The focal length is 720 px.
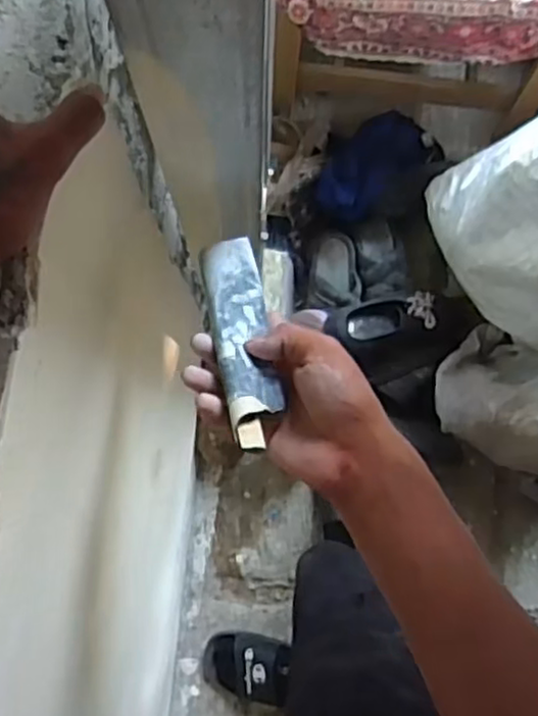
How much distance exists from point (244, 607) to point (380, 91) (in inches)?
40.47

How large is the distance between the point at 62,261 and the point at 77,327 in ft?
0.223

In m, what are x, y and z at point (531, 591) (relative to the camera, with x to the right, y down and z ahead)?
(0.482, 0.429, 1.344)

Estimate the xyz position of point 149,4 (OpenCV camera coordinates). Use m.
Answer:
(-0.053, -0.157, 0.314)

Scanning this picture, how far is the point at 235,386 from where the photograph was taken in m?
0.453

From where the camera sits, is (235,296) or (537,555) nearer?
(235,296)

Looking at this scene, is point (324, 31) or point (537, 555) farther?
point (537, 555)

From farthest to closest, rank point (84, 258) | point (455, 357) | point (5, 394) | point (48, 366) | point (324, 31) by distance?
1. point (455, 357)
2. point (324, 31)
3. point (84, 258)
4. point (48, 366)
5. point (5, 394)

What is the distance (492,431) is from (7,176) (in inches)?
38.59

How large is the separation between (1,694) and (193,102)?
1.129 feet

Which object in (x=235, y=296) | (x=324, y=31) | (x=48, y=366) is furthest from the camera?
(x=324, y=31)

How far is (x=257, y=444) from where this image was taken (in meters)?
0.447

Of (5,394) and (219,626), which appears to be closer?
(5,394)

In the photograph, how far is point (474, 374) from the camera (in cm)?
120.0

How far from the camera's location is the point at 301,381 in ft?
1.504

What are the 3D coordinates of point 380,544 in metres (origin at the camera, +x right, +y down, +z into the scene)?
(0.066, 0.111, 0.433)

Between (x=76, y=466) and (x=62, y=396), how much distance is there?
7.3 centimetres

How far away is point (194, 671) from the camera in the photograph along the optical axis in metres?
1.323

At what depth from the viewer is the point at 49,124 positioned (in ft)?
1.058

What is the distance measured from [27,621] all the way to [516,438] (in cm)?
89.4

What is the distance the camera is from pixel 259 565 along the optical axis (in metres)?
1.351

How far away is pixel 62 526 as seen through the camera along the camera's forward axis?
45.3 cm

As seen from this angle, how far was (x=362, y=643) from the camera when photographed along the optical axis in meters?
0.670
